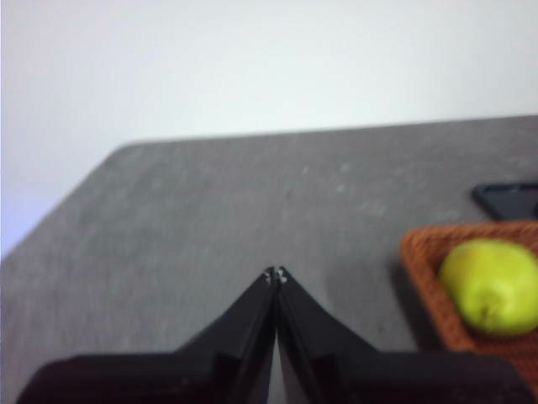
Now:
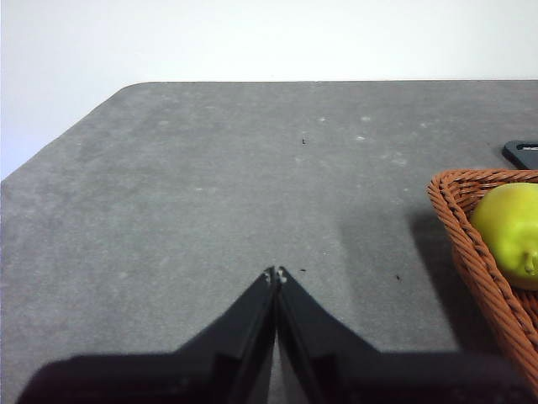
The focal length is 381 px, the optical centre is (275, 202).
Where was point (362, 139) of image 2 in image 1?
[342, 189]
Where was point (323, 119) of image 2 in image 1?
[306, 170]
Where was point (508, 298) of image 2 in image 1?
hidden
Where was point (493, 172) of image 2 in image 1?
[456, 227]
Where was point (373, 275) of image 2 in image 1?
[357, 329]
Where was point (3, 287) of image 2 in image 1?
[16, 363]
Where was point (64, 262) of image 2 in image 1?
[71, 334]
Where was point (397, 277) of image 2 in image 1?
[378, 330]
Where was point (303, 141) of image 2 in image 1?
[288, 195]
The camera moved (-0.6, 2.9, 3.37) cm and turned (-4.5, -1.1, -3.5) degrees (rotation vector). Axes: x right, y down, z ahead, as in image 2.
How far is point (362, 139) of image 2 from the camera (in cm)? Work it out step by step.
Same point in image 1: (342, 189)
Lens distortion: small
Corrected for the turn = (342, 189) rotated by (4.5, 1.1, 3.5) degrees = (352, 163)
Disparity in y = 163 - 139 = 24 px
Pixels from centre = 163 - 202 = -39 px
Depth = (focal length * move down - pixels from centre * move ahead) / disparity = (381 * 2.9 - (-39) * 3.37) / 24 = (1104.9 - (-131.43)) / 24 = 1236.33 / 24 = 51.5 cm
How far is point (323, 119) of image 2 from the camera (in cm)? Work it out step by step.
Same point in image 1: (306, 170)
Lens distortion: small
Corrected for the turn = (306, 170) rotated by (4.5, 1.1, 3.5) degrees = (317, 142)
Disparity in y = 142 - 119 = 23 px
Pixels from centre = 142 - 202 = -60 px
Depth = (focal length * move down - pixels from centre * move ahead) / disparity = (381 * 2.9 - (-60) * 3.37) / 23 = (1104.9 - (-202.2)) / 23 = 1307.1 / 23 = 56.8 cm
